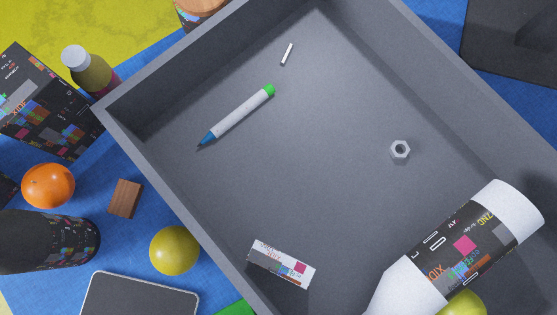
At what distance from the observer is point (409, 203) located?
58.1 cm

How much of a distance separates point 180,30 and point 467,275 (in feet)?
1.793

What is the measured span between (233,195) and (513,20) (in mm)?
537

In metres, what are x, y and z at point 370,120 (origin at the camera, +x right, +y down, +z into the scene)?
(0.142, -0.058, 0.607)

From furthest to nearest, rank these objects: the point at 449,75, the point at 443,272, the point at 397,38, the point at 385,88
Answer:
the point at 385,88
the point at 397,38
the point at 449,75
the point at 443,272

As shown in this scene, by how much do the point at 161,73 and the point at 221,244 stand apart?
0.771 feet

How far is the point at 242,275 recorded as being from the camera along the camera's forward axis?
17.94 inches

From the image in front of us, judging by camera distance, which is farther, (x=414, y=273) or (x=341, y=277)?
(x=341, y=277)

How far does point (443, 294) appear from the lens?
0.468m

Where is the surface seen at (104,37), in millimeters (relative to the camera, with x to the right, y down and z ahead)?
(-700, -484, 1569)

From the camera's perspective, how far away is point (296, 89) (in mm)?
616

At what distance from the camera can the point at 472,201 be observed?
0.495 metres

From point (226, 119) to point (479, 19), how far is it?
0.444 meters

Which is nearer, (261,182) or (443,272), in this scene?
(443,272)

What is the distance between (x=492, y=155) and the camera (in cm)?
57.0

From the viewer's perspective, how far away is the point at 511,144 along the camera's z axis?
52.0 centimetres

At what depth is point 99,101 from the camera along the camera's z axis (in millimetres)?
482
